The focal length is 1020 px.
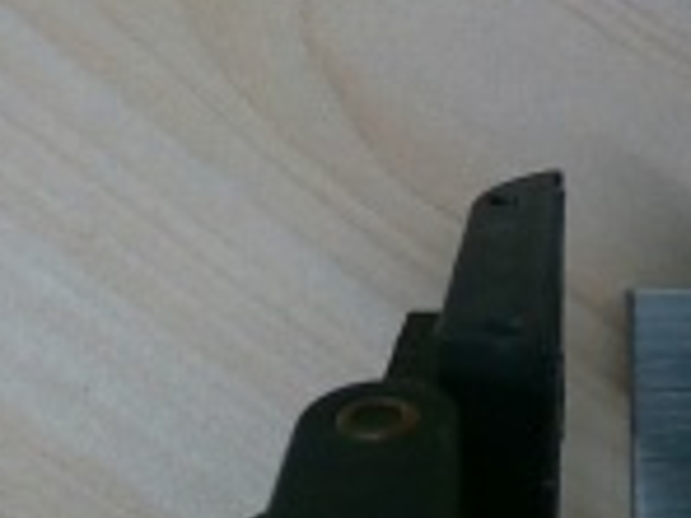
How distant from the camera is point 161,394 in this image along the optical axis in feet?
0.43

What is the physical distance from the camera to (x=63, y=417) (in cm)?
13.4

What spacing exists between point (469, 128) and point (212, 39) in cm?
3.4

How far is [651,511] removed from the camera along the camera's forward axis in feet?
0.36

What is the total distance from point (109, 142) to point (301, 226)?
26 millimetres

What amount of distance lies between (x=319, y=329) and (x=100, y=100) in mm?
39

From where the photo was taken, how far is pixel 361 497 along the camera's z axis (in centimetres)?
6.5

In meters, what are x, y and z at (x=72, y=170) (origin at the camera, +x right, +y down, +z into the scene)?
(-0.032, -0.011, 0.134)

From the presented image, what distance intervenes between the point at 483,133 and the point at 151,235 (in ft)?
0.14

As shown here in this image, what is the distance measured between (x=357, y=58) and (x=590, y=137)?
0.03 meters

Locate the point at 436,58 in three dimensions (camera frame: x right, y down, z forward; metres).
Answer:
(0.011, -0.024, 0.123)

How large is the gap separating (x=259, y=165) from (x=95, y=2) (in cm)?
2.9

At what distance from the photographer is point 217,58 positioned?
13.0 centimetres

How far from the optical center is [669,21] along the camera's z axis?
0.12 m

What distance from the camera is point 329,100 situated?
126 mm

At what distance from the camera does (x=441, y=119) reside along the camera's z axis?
123 mm

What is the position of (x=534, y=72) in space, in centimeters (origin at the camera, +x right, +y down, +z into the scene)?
(2.3, -2.3, 12.0)

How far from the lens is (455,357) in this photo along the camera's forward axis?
0.243 ft
